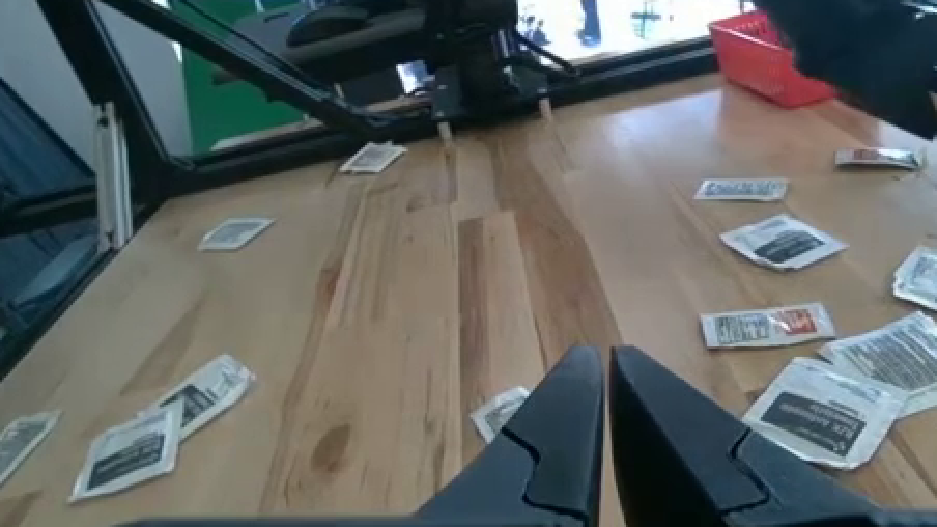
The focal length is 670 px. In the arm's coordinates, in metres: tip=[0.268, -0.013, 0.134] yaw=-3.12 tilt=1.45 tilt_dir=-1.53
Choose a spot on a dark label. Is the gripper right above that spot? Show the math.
Dark label: pixel (799, 413)
Where the gripper would land: below the image
Gap right in the image ≈ 0.067 m
Gap up in the image ≈ 0.134 m
Image right, in the arm's axes = (cos(yaw), sin(yaw)) = (cos(-3.12), sin(-3.12)) = (-1.000, -0.022)
Image up, in the arm's axes = (-sin(yaw), cos(yaw)) = (0.022, -1.000)
Move = gap right × image right + gap up × image up = 0.067 × (-1.000, -0.022) + 0.134 × (0.022, -1.000) = (-0.064, -0.135) m
Target = tip + move = (0.268, -0.013) + (-0.064, -0.135) = (0.204, -0.148) m
Length of the move = √((-0.064)² + (-0.135)²) = 0.149 m
Lined up (within 0.02 m)? 0.149 ≥ 0.02, so no
